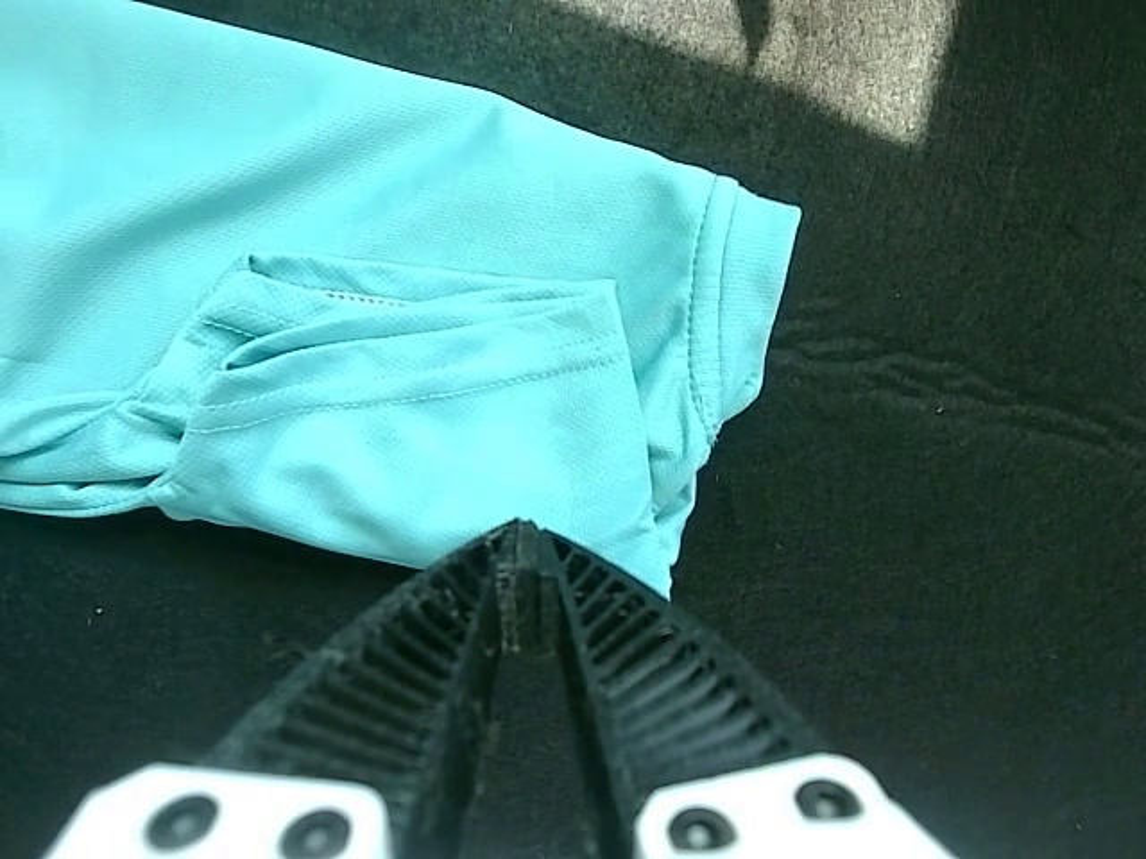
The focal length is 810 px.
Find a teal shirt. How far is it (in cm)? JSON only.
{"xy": [335, 303], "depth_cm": 22.3}
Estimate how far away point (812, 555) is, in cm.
26.0
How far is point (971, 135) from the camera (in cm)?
26.4
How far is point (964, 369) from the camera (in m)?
0.267
